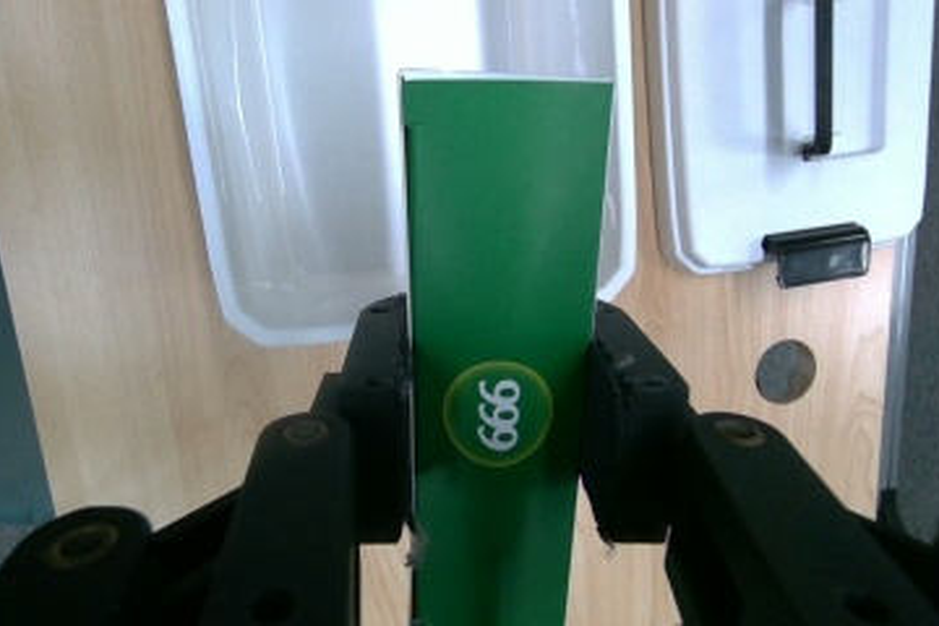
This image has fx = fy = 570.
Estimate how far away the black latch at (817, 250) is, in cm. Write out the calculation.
Actual size ≈ 3.2 cm
Edges: (814, 230), (822, 279)
Apparent size = sqrt((822 - 814)^2 + (279 - 230)^2) = 50 px
Depth = focal length * actual size / apparent size = 570 * 3.2 / 50 = 36.5 cm
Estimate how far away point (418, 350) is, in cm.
8.8
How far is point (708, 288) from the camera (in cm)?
39.6
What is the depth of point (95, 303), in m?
0.343
